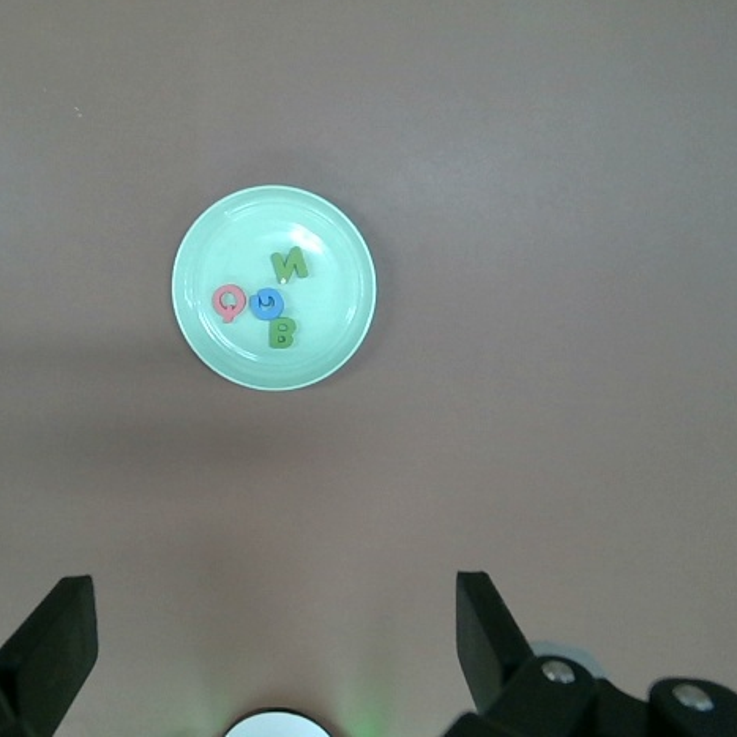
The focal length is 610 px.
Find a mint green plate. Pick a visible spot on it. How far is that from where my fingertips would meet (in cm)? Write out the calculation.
Where the fingertips would meet: pixel (275, 583), depth ≈ 16.4 cm
Mint green plate: pixel (272, 270), depth ≈ 61.0 cm
Forward = object depth - fingertip depth = 61.0 - 16.4 = 44.6 cm
Right of the fingertips ≈ -3.3 cm
Down from the fingertips ≈ -15.0 cm
Straight-line distance = √(forward² + right² + down²) = √(44.6² + (-3.3)² + (-15.0)²) = 47.2 cm
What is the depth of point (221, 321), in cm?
61.8
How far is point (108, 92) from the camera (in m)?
0.589
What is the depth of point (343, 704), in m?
0.696
